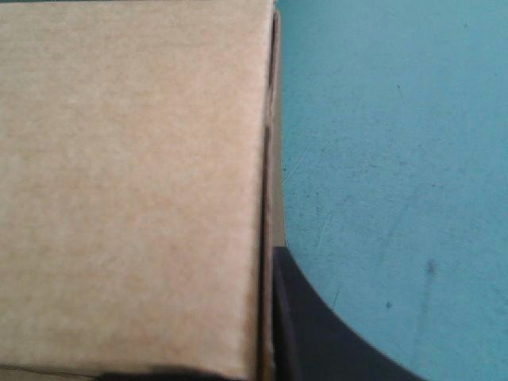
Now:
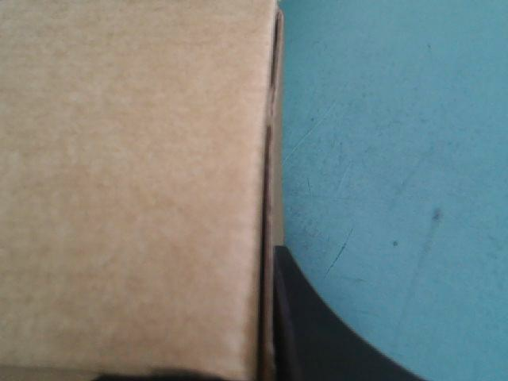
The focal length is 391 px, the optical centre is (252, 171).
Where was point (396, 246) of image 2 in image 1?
[390, 308]
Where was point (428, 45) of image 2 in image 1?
[397, 86]
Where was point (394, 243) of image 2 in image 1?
[388, 304]
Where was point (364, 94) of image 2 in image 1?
[336, 140]
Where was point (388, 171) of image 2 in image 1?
[371, 220]
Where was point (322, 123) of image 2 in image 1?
[294, 173]
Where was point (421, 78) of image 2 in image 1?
[394, 120]
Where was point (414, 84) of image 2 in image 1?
[388, 126]
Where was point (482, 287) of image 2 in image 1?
[495, 350]
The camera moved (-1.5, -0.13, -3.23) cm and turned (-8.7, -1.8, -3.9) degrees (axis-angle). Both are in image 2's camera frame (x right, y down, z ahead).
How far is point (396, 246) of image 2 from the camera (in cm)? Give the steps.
In image 1: (390, 308)
Lens distortion: small
With the camera's turn undone = (390, 308) rotated by (8.7, 1.8, 3.9) degrees = (390, 254)
Disparity in y = 254 - 246 = 8 px, too small to triangulate
Depth: about 28.8 cm
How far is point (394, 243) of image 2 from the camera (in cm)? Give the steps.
In image 1: (388, 304)
Lens distortion: small
With the camera's turn undone = (388, 304) rotated by (8.7, 1.8, 3.9) degrees = (389, 251)
Disparity in y = 251 - 243 = 8 px, too small to triangulate
Depth: about 28.9 cm
